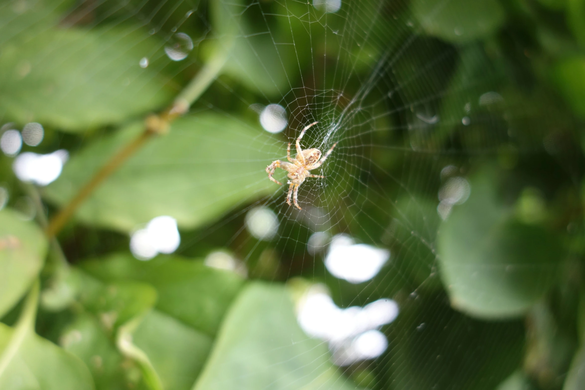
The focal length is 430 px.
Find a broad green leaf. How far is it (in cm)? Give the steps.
Location: (174, 173)
Opposite edges: (47, 196), (284, 152)
Span in pixels = sqrt((284 - 47)**2 + (196 - 152)**2) = 241 px
Actual span ~ 8.1 cm
Distance from the camera = focal length * actual span / span in pixels = 430 * 8.1 / 241 = 14.5 cm
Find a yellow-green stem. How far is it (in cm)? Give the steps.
Location: (147, 134)
Opposite edges: (47, 233), (229, 47)
Span in pixels = sqrt((229 - 47)**2 + (233 - 47)**2) = 260 px
Actual span ~ 8.3 cm
Distance from the camera = focal length * actual span / span in pixels = 430 * 8.3 / 260 = 13.7 cm
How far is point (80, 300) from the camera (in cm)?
13.2
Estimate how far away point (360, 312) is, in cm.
17.1
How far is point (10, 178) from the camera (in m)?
0.14
